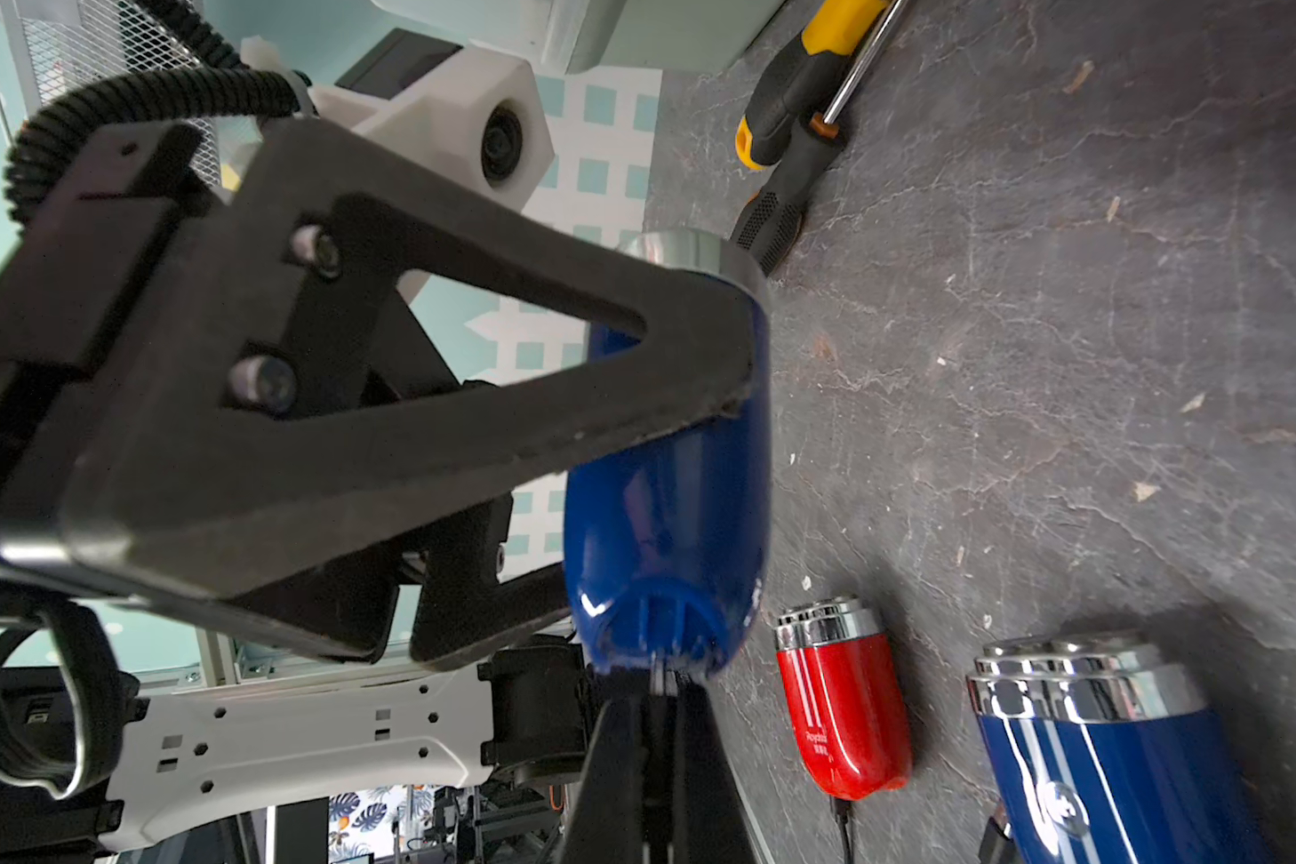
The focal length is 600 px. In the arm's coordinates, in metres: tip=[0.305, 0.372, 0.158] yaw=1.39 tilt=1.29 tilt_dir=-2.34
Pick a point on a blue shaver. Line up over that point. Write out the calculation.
Blue shaver: at (1116, 772)
Where the gripper would land: (1172, 670)
Error right in the image: about -0.007 m
Error up in the image: about -0.022 m
Image right, in the arm's axes = (cos(yaw), sin(yaw)) = (cos(1.39), sin(1.39)) = (0.180, 0.984)
Image up, in the arm's axes = (-sin(yaw), cos(yaw)) = (-0.984, 0.180)
Move = error right * image right + error up * image up = -0.007 * (0.180, 0.984) + (-0.022) * (-0.984, 0.180) = (0.020, -0.011) m
Target = tip + move = (0.305, 0.372) + (0.020, -0.011) = (0.325, 0.361) m
Distance to move = sqrt(0.020^2 + (-0.011)^2) = 0.023 m
Lined up before moving (within 0.02 m)? 0.023 >= 0.02, so no
